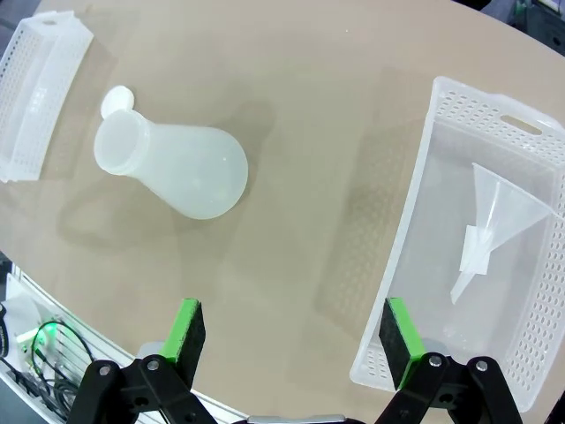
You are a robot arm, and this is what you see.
Question: depth check: the point at (470,140) vs the small white round stopper near (116,99), which is farther
Answer: the small white round stopper near (116,99)

Question: Need the closer of the point at (158,399) and the point at (430,84) to the camera.
Answer: the point at (158,399)

Question: Of the point at (152,185) and the point at (309,102), which one is farther from the camera?
Answer: the point at (309,102)

Question: From the point at (307,170), how far is the small white round stopper near (116,99) in cm?
Answer: 29.1 centimeters

Question: Which one is closer up, the point at (307,170) or the point at (14,125)?
Answer: the point at (307,170)

Question: distance the point at (14,125) and the point at (430,84)
[cm]
Answer: 71.3 centimeters

Question: What's the straight distance from the point at (470,140) over to the point at (309,102) in cm?
Answer: 19.0 centimeters

